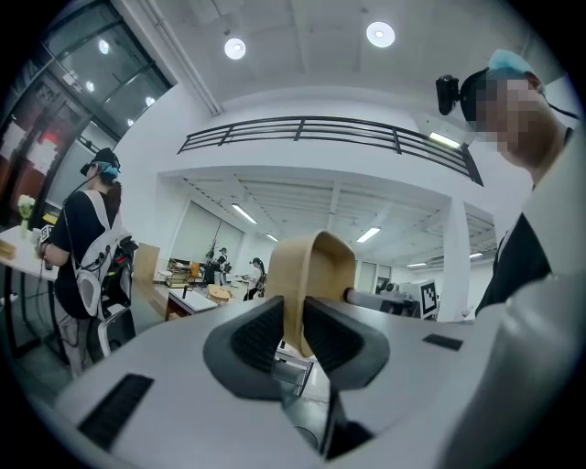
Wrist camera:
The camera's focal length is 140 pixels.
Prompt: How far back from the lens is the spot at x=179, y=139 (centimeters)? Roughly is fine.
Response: Around 256cm

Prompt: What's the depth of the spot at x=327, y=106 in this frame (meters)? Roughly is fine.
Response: Around 2.16m

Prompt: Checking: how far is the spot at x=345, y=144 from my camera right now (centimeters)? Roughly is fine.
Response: Around 154cm

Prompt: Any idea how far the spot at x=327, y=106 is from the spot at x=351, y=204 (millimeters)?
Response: Around 2053mm

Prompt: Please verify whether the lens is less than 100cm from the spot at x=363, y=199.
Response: Nope

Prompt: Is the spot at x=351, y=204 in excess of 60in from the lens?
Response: Yep

